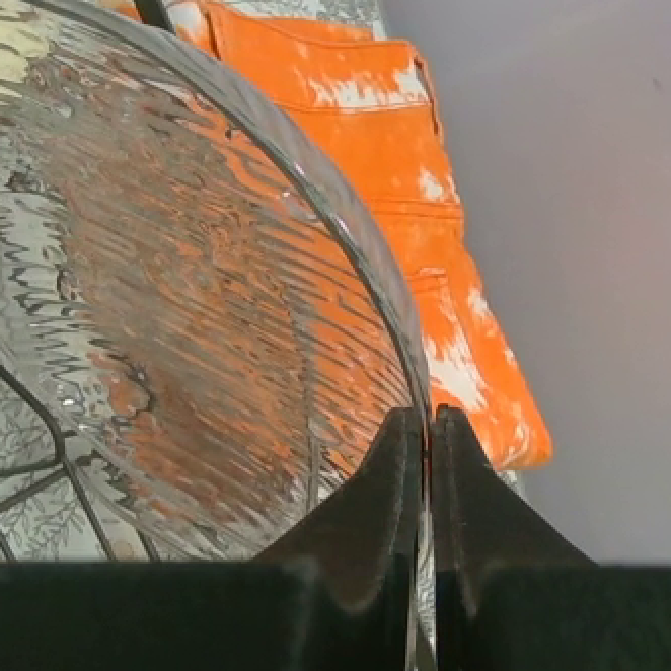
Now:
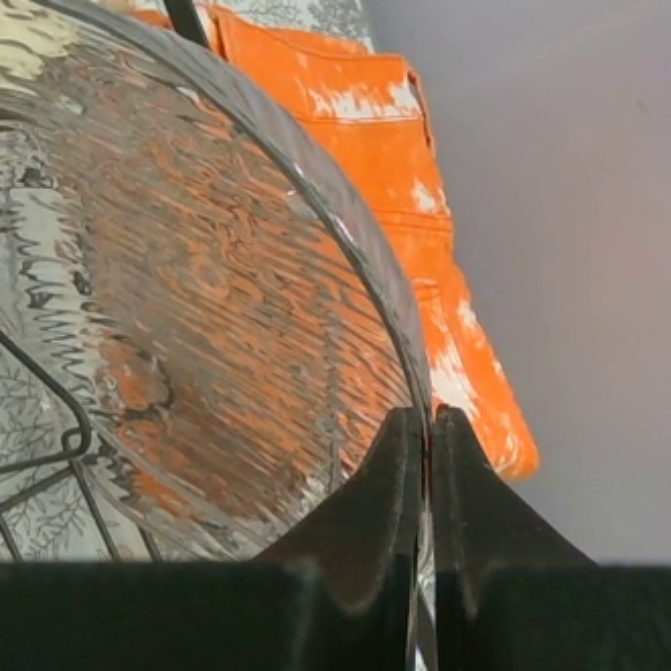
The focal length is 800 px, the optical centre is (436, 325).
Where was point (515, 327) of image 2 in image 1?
[532, 312]
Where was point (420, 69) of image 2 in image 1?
[427, 54]
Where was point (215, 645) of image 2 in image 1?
on the gripper
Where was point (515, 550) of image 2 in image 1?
on the gripper
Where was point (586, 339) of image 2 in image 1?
[603, 325]
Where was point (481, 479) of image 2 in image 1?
on the gripper
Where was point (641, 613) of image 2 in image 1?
on the gripper
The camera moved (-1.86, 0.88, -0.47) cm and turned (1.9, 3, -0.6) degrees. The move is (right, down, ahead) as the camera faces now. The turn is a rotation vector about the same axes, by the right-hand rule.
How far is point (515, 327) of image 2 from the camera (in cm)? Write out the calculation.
Same point in image 1: (532, 312)
Lens distortion: small
With the camera's turn undone = (532, 312) rotated by (-1.9, -3, 0.6) degrees = (490, 339)
Parallax in x = 490 − 515 = -25 px
Pixels from centre = 490 − 436 = 54 px
Depth = (focal length × move right − pixels from centre × move ahead) / parallax = (800 × (-1.86) − 54 × (-0.47)) / (-25) = (-1488 − (-25.38)) / (-25) = -1462.62 / (-25) = 58.5 cm
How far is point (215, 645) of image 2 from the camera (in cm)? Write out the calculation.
Same point in image 1: it moves with the camera, so can't triangulate
Estimated depth ≈ 3.2 cm
